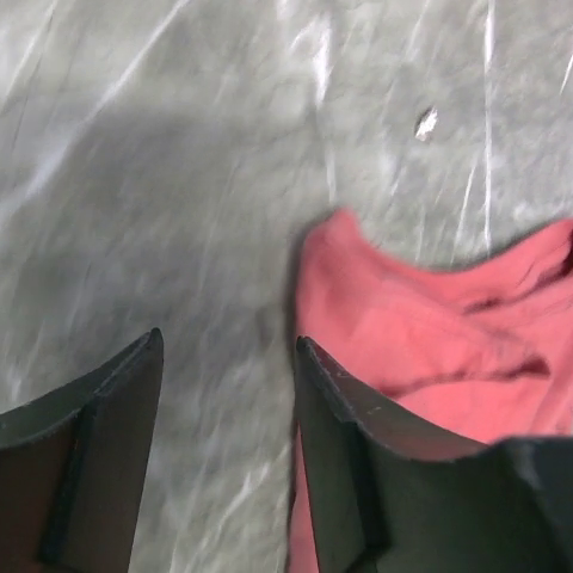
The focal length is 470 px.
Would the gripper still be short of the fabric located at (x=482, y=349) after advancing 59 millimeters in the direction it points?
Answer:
Nope
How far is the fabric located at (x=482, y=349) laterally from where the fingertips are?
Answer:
120 millimeters to the right
